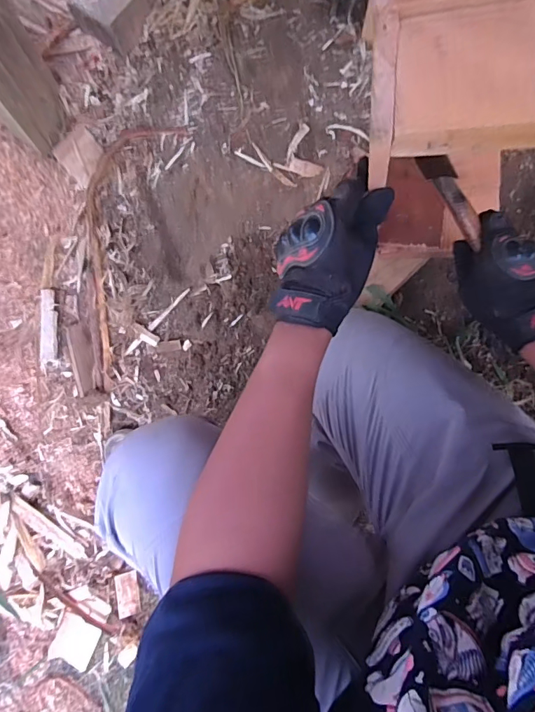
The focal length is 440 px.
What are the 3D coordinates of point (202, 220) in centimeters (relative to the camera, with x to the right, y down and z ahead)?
(-12.2, -25.5, 81.6)

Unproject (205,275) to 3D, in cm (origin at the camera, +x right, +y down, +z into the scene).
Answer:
(-11.7, -15.2, 82.1)

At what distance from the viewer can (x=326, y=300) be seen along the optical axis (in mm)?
392

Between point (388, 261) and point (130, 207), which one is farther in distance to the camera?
point (130, 207)

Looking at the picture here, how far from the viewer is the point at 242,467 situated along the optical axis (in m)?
0.36

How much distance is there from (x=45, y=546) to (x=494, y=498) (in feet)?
2.71

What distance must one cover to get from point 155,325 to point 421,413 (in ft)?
1.77

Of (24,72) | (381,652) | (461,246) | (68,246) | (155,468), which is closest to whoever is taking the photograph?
(381,652)

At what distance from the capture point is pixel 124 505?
418 millimetres

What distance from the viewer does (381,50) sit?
317mm

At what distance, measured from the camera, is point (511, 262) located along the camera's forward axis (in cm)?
45.6

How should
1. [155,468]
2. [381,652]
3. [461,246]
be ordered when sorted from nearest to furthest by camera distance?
[381,652] → [155,468] → [461,246]

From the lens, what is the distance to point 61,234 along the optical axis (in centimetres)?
82.1

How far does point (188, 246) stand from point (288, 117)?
29.1cm

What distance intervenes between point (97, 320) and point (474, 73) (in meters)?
0.74

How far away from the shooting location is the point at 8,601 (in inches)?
35.45

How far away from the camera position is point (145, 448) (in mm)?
428

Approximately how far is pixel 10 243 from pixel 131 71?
0.38 meters

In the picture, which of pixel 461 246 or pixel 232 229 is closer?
pixel 461 246

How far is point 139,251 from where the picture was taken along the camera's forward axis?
832mm

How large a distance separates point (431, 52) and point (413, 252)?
13.51 inches

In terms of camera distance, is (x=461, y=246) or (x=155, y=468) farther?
(x=461, y=246)

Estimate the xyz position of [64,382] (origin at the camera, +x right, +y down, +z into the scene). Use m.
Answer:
(-0.399, 0.052, 0.860)
